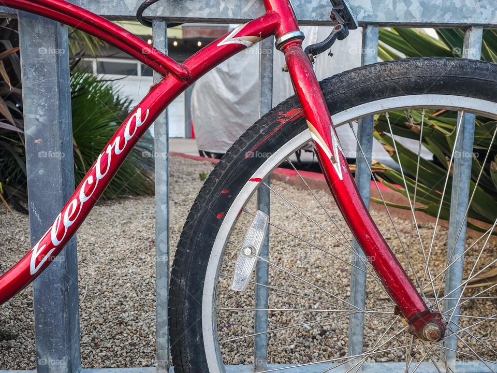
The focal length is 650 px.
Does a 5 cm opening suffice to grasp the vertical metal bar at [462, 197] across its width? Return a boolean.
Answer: true
